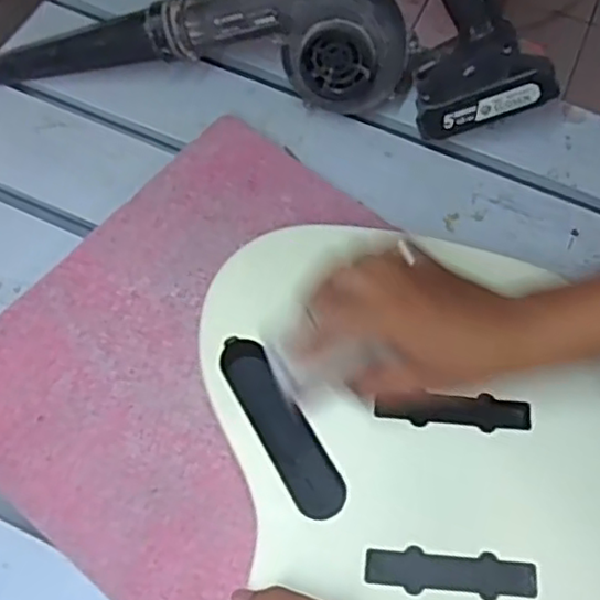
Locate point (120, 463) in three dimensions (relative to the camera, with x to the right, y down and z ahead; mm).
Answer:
(-122, 112, 516)

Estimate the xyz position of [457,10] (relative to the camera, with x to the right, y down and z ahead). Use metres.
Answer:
(0.124, -0.228, 0.562)

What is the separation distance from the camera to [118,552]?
49.1 cm

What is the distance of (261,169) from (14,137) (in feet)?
0.708

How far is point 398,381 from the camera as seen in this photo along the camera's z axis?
48.9 centimetres

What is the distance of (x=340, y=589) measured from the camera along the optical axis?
44.2cm

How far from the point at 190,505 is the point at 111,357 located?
0.404 feet

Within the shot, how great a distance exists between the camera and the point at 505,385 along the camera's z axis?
489mm

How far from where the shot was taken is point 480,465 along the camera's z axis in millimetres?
472

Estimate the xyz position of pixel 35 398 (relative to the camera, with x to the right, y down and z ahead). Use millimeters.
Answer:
(-186, 70, 534)

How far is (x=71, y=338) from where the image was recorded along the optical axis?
55.3 centimetres

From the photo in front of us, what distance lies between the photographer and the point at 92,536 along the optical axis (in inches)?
19.47

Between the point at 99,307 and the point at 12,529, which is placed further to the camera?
the point at 99,307

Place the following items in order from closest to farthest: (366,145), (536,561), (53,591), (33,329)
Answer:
1. (536,561)
2. (53,591)
3. (33,329)
4. (366,145)

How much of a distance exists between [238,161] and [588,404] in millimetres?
334

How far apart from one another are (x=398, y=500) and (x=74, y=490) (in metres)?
0.218

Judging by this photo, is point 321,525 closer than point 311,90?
Yes

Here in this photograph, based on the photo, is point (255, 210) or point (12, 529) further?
point (255, 210)

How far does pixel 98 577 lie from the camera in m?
0.486

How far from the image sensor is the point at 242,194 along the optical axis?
0.601 metres

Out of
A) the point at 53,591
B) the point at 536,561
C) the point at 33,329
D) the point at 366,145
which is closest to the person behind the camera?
the point at 536,561

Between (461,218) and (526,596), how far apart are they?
0.301 metres

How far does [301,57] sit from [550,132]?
9.32 inches
